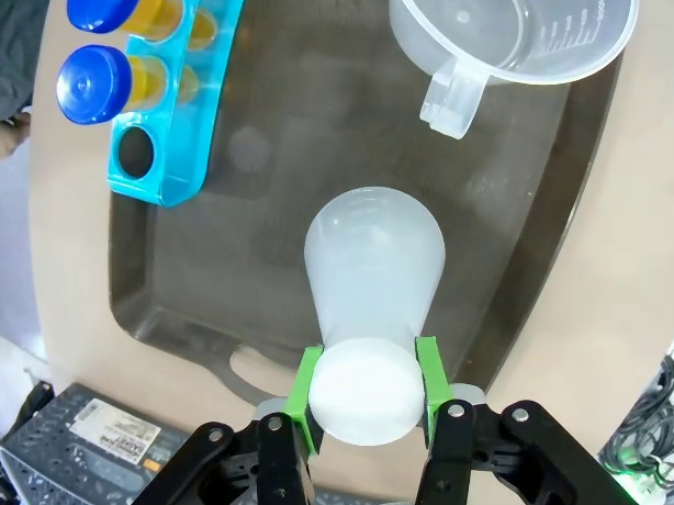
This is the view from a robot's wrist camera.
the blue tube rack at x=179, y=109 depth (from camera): 19.3 cm.
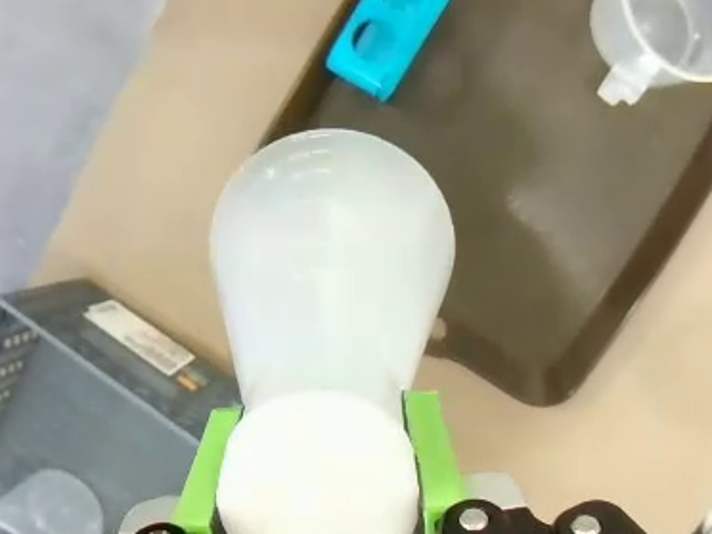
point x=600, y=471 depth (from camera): 52.3 cm.
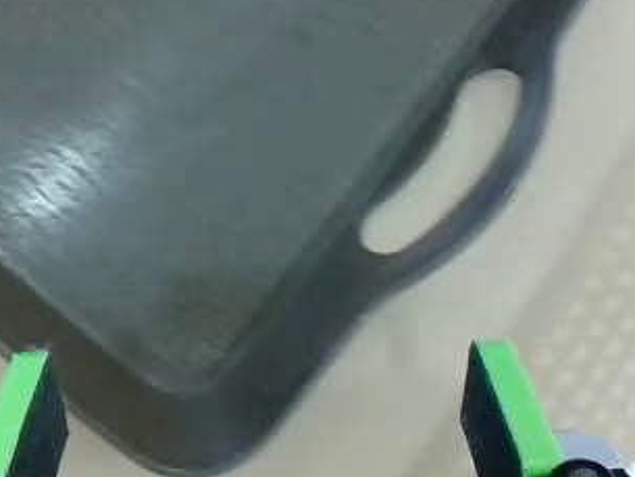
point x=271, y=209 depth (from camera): 26.1 cm.
